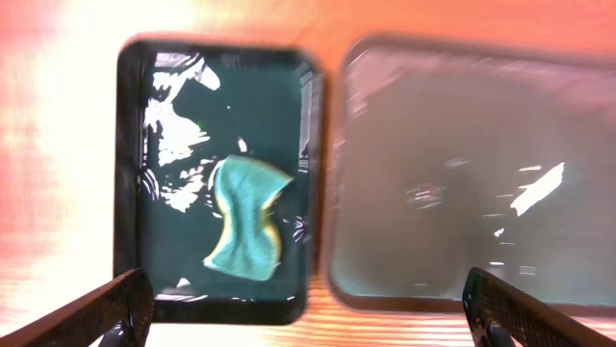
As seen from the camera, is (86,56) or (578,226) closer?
(86,56)

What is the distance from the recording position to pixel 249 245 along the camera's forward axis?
0.333 meters

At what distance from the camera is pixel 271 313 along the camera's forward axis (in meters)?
0.328

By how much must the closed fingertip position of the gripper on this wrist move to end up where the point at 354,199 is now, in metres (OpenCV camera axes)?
(0.052, -0.007, 0.248)

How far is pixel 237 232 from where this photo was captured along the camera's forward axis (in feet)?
1.082

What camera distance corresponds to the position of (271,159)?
332mm

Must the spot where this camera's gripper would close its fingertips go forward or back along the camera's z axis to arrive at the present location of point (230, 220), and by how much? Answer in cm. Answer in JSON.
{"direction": "forward", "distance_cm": 23.1}

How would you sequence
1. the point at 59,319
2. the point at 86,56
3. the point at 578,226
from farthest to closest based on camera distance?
1. the point at 578,226
2. the point at 86,56
3. the point at 59,319

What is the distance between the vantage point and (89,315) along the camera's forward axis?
0.226 ft

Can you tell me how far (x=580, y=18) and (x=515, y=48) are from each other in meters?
0.091

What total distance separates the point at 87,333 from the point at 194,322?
285 mm

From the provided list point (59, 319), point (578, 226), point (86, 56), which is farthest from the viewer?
point (578, 226)

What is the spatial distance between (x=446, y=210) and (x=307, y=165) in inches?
6.49

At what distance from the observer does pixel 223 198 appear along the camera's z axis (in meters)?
0.325

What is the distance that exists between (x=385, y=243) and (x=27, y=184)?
1.250ft

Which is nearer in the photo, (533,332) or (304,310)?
(533,332)

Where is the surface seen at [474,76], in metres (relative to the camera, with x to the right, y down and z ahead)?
(0.184, -0.109, 0.345)

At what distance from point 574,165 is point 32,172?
0.595 metres

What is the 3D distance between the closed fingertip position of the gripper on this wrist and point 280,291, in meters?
0.263

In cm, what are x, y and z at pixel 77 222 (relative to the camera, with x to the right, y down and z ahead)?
(-24.0, 5.0, 32.2)

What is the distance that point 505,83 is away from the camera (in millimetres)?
348

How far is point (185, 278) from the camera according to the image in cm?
33.0

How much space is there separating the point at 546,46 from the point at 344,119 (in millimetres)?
248

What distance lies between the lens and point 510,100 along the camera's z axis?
1.148ft

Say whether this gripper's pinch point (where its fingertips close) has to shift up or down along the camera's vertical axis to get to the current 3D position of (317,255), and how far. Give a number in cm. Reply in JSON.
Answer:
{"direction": "down", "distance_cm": 5.5}

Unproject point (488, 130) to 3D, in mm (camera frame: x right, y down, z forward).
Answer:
(203, -49, 350)

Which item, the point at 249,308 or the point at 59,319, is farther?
the point at 249,308
